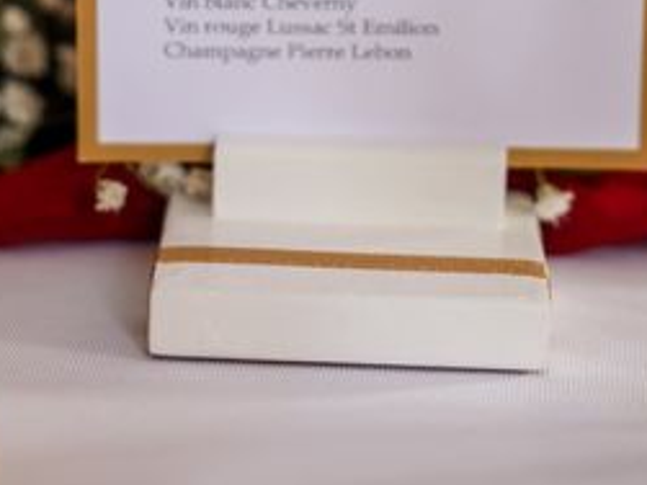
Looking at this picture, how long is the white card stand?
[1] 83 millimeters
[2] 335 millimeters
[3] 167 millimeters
1

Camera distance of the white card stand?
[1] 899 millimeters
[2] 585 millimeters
2

